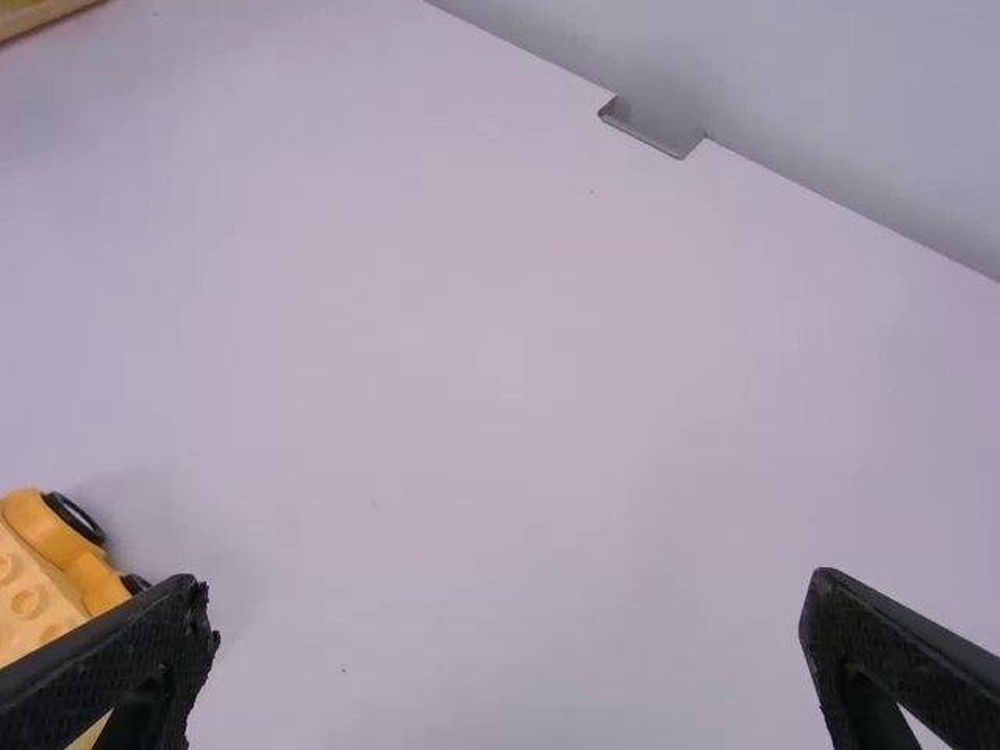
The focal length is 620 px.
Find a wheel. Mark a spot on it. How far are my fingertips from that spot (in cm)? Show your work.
Where the fingertips would meet: pixel (506, 606), depth ≈ 9.5 cm
Wheel: pixel (71, 514), depth ≈ 21.9 cm
Ahead = object depth - fingertip depth = 21.9 - 9.5 = 12.4 cm
Right of the fingertips ≈ -15.7 cm
Down from the fingertips ≈ 1.3 cm
Straight-line distance = √(ahead² + right² + down²) = √(12.4² + (-15.7)² + 1.3²) = 20.0 cm
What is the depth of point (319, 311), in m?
0.298
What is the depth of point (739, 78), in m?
0.370
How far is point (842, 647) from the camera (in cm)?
8.3
